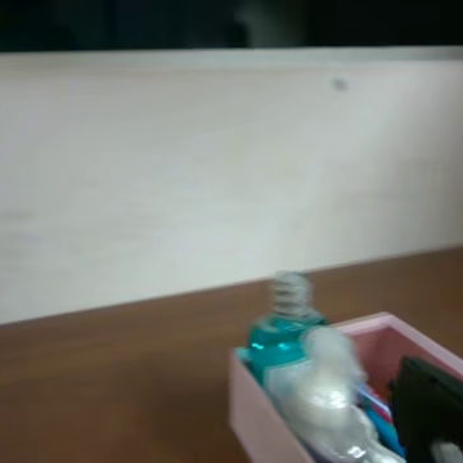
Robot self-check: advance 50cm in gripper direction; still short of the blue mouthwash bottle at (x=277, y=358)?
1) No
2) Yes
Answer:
1
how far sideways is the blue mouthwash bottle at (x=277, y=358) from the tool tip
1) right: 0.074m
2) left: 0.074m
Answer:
1
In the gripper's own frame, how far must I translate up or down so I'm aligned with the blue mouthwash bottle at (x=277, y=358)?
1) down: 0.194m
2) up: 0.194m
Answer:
1
